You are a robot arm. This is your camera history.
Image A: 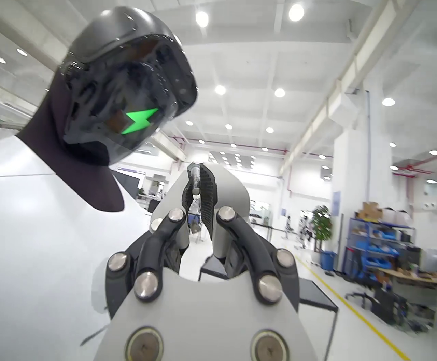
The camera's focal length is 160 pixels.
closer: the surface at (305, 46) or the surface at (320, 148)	the surface at (305, 46)
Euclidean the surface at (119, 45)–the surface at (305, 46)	4.37 m
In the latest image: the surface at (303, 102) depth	4.58 m
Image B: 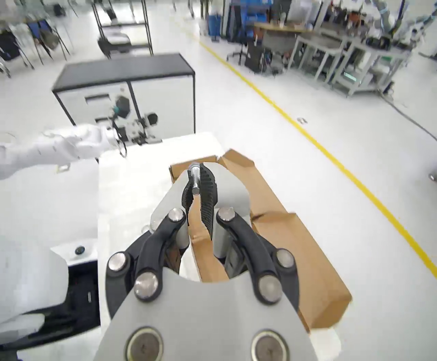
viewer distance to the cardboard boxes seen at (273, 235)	0.55 m
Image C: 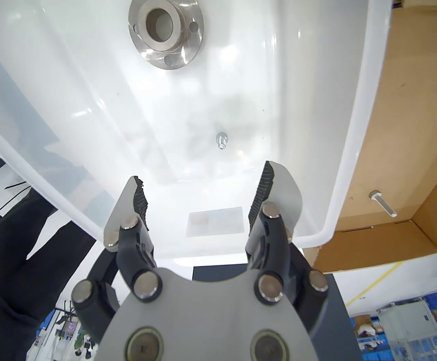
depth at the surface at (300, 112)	0.15 m
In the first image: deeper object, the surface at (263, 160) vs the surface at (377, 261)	the surface at (263, 160)
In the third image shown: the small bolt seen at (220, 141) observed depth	0.18 m
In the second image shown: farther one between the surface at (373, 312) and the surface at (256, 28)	the surface at (256, 28)
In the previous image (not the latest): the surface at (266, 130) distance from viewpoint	2.10 m
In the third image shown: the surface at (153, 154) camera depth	0.20 m
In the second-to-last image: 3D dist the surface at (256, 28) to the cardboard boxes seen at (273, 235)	4.35 m
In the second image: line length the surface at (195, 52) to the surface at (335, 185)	3.91 m
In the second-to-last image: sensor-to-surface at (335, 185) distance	1.61 m
